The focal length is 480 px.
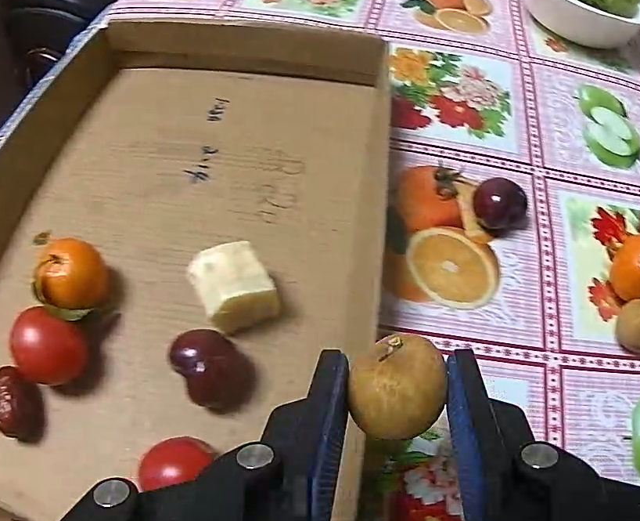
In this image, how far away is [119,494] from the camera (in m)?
0.074

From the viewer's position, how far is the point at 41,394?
186 mm

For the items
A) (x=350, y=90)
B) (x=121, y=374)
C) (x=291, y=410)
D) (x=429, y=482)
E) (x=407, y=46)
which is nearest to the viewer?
(x=291, y=410)

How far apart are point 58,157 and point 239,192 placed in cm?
12.8

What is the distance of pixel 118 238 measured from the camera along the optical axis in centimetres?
23.2

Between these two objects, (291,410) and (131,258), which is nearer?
(291,410)

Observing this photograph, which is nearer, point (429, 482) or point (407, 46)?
point (429, 482)

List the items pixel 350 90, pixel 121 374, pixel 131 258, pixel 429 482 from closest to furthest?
pixel 429 482 → pixel 121 374 → pixel 131 258 → pixel 350 90

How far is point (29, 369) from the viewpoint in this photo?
170mm

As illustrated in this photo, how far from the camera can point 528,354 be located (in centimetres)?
20.2

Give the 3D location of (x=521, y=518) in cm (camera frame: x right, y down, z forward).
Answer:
(3.1, 4.3, 6.6)

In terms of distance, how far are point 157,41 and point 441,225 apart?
0.229m

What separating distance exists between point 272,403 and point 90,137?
0.667 feet

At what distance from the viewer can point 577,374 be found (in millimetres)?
195

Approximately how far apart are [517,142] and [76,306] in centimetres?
26.2

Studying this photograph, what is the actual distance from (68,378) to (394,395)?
0.468 ft

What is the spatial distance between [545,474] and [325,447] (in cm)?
4.2

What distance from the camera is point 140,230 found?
23.5 cm

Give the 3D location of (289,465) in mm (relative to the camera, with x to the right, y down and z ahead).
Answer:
(-7, 38, 85)

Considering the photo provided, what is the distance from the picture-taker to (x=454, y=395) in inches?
4.08

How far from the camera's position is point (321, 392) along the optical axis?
10.6 cm

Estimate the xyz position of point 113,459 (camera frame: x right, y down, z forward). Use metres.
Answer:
(-0.086, 0.080, 0.173)
